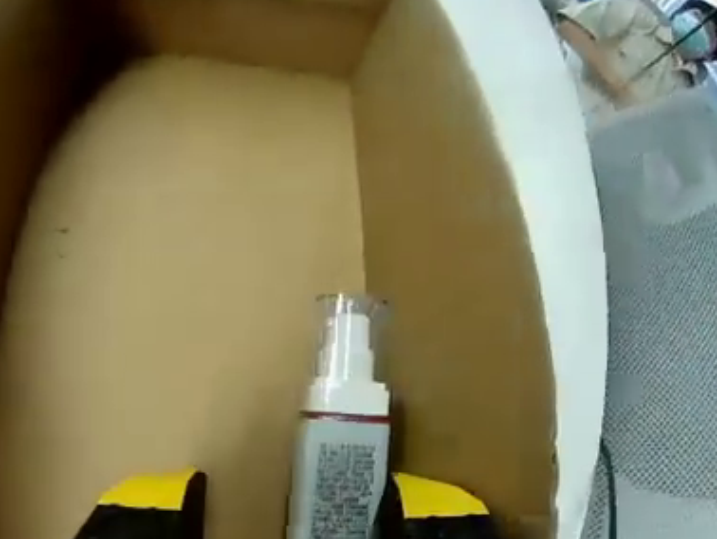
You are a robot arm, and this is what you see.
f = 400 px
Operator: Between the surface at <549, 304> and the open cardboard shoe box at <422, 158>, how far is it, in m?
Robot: Roughly 0.132m.
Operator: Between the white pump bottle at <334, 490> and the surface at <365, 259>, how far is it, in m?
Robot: Roughly 0.099m.
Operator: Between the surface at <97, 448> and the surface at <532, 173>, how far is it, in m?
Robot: Roughly 0.286m.
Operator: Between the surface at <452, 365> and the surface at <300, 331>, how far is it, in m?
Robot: Roughly 0.062m.
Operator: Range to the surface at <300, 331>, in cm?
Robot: I'd estimate 14.9cm.
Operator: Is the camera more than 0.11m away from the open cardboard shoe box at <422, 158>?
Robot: yes
